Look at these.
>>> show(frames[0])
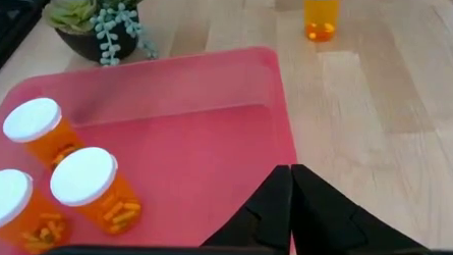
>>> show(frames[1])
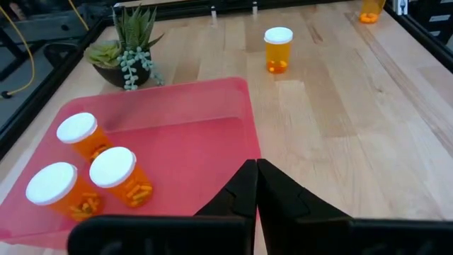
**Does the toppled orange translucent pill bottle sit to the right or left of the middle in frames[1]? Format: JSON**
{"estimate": "left"}

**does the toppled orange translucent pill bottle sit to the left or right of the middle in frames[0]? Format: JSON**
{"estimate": "left"}

